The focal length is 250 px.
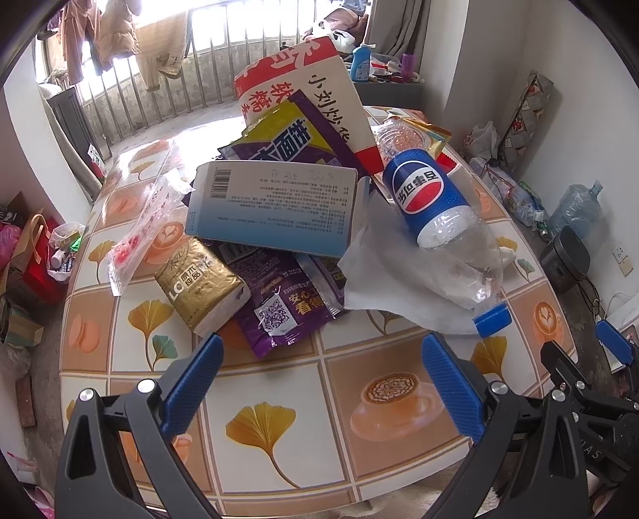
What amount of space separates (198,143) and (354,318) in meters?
0.39

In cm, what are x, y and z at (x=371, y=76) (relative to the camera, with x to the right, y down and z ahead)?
(22.2, -81.8, 79.3)

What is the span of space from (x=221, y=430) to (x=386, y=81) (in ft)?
4.01

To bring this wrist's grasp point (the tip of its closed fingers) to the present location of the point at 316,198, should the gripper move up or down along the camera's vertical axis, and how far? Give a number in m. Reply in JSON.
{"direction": "up", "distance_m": 0.092}

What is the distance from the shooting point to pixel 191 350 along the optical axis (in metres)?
0.18

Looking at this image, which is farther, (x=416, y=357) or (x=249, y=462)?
(x=416, y=357)

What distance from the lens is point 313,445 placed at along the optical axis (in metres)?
0.14

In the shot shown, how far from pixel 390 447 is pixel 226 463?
12.1 centimetres

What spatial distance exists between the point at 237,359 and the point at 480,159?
56.71 inches

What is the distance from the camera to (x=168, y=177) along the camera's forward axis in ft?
0.78

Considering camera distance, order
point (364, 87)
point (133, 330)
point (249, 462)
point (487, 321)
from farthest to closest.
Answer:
point (364, 87)
point (133, 330)
point (487, 321)
point (249, 462)

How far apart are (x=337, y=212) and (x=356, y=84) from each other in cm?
90.1

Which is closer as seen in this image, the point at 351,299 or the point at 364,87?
the point at 351,299

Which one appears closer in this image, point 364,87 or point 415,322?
point 415,322

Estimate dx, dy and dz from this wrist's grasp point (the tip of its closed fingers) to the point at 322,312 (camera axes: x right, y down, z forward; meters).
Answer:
(0.003, 0.000, 0.066)

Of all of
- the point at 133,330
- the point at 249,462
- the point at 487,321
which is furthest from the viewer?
the point at 133,330

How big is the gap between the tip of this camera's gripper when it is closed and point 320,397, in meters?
0.07

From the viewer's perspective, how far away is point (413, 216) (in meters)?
0.21

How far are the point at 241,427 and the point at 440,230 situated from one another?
0.725 ft

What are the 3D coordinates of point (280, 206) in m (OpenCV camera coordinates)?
(-0.032, -0.052, 0.198)

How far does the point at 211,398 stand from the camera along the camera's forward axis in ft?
0.52

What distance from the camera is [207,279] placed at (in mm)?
179

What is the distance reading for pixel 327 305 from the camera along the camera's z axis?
0.654 feet

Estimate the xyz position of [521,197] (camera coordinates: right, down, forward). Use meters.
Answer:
(1.046, -0.367, 0.904)

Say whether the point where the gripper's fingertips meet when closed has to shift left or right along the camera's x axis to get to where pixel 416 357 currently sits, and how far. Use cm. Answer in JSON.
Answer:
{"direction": "right", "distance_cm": 7.9}

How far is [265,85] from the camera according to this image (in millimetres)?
201

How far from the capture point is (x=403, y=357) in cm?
17.8
